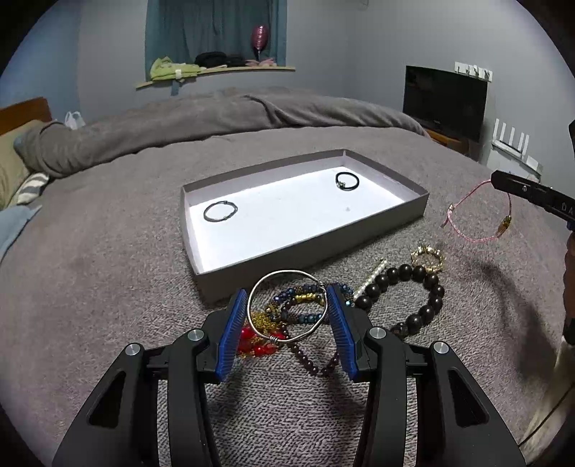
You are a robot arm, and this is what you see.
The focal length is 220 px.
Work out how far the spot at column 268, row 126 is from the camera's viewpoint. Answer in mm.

672

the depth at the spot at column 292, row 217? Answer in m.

0.274

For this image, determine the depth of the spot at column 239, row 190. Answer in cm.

32.8

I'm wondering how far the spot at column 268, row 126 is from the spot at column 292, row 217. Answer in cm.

53.2

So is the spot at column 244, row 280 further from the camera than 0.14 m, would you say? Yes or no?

Yes

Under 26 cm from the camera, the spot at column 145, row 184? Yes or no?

No

